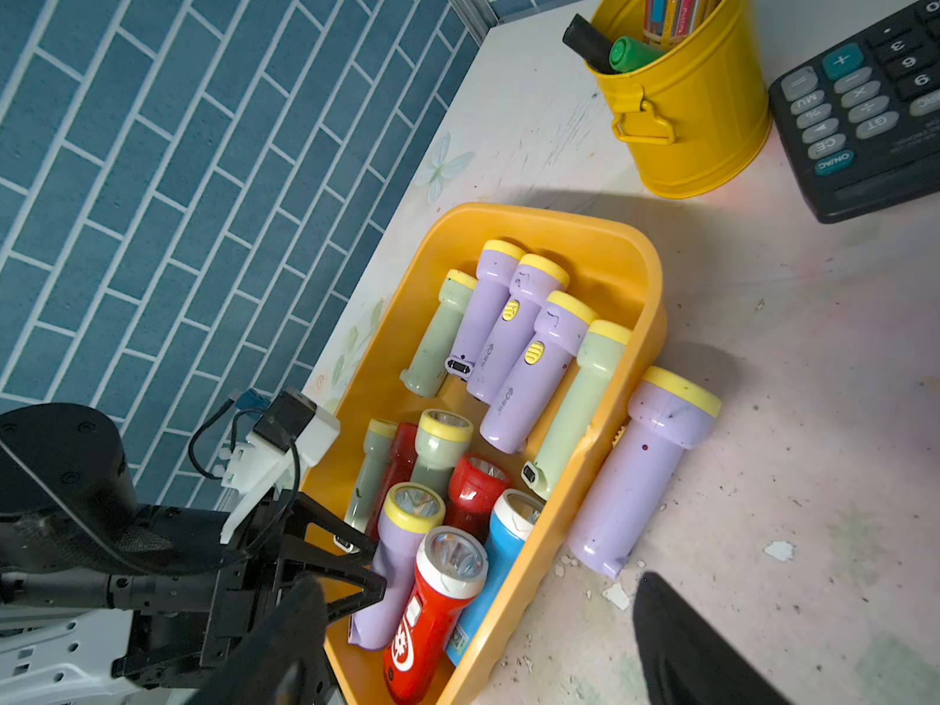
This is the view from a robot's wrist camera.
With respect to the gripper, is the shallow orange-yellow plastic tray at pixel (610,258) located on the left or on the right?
right
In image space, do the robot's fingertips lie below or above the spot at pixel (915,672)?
above
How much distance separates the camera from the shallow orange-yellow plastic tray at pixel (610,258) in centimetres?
28.6 cm
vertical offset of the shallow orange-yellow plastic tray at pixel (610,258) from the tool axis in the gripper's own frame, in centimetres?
up 2.5 cm
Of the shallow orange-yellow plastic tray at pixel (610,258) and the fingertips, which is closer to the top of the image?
the shallow orange-yellow plastic tray at pixel (610,258)
